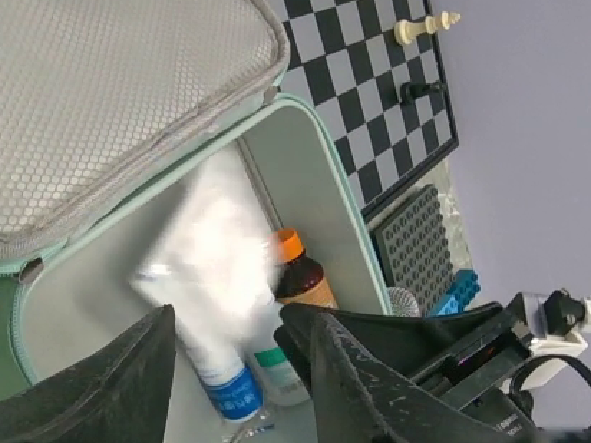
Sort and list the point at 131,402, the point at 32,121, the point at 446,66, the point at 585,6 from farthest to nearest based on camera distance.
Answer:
the point at 446,66, the point at 585,6, the point at 32,121, the point at 131,402

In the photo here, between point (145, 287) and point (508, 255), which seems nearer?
point (145, 287)

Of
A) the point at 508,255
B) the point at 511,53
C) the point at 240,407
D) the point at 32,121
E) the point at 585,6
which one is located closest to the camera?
the point at 32,121

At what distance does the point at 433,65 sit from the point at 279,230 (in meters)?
0.33

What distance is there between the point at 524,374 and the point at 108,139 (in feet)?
0.85

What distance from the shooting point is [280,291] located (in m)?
0.43

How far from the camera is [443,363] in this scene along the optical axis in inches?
11.24

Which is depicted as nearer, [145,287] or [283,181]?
[145,287]

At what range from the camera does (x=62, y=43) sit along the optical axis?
25.9cm

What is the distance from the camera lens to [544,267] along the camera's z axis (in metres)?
0.73

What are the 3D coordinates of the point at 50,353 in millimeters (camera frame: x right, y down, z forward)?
(-138, 74, 305)

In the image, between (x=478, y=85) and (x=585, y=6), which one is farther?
(x=478, y=85)

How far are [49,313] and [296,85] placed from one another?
0.27m

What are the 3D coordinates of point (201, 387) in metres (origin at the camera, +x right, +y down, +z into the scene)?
(-0.067, 0.118, 0.390)

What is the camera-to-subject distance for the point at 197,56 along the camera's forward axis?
0.31 m

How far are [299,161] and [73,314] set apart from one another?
0.19m

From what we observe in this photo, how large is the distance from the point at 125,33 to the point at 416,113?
40.7 cm

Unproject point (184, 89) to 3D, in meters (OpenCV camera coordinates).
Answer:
(-0.058, -0.068, 0.293)

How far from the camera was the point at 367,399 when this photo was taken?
0.09 m

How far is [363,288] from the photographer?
44.0 cm

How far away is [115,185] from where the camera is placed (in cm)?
25.0

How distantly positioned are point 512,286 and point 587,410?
21.5 centimetres

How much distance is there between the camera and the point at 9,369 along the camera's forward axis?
0.23 meters
